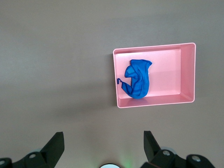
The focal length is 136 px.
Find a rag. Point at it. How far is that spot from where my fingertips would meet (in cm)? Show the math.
Where the fingertips would meet: pixel (103, 133), depth ≈ 16.4 cm
Rag: pixel (138, 82), depth ≈ 60.8 cm
Forward = object depth - fingertip depth = 60.8 - 16.4 = 44.4 cm
Right of the fingertips ≈ 12.5 cm
Down from the fingertips ≈ -6.8 cm
Distance = sqrt(forward^2 + right^2 + down^2) = sqrt(44.4^2 + 12.5^2 + (-6.8)^2) = 46.6 cm
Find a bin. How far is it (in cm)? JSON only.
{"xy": [187, 73], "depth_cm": 58.1}
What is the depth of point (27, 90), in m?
0.654
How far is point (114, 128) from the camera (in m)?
0.687
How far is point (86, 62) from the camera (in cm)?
62.6
